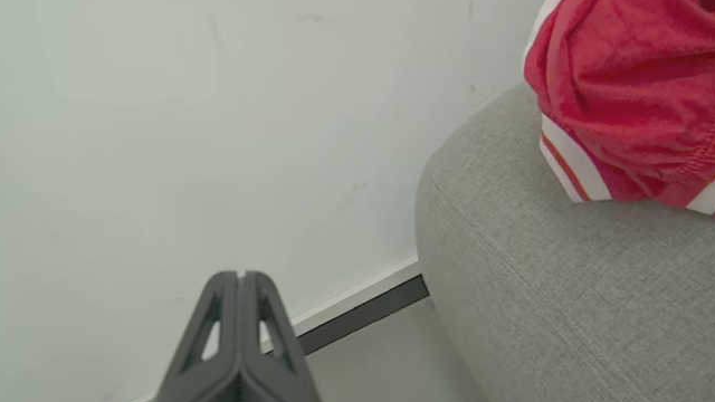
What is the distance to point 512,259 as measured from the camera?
1.150ft

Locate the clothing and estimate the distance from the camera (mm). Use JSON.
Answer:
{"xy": [694, 42], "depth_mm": 237}

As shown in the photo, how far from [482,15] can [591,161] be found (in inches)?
16.91

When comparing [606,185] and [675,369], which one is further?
[606,185]

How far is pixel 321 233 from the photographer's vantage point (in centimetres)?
76.0

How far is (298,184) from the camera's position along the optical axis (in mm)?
722

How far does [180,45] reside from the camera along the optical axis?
0.616 metres

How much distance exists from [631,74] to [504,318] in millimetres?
156

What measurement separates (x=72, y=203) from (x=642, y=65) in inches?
24.83

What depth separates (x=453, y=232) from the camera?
41.8cm

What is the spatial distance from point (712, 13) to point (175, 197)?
0.581 m

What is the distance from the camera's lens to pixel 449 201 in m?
0.433

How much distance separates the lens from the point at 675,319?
257 millimetres

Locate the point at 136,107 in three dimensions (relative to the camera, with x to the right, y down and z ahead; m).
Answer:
(-0.263, -0.114, 0.630)

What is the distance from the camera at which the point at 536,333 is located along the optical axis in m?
0.316

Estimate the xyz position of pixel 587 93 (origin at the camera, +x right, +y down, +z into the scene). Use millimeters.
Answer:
(93, -44, 254)

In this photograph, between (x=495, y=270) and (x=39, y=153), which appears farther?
(x=39, y=153)
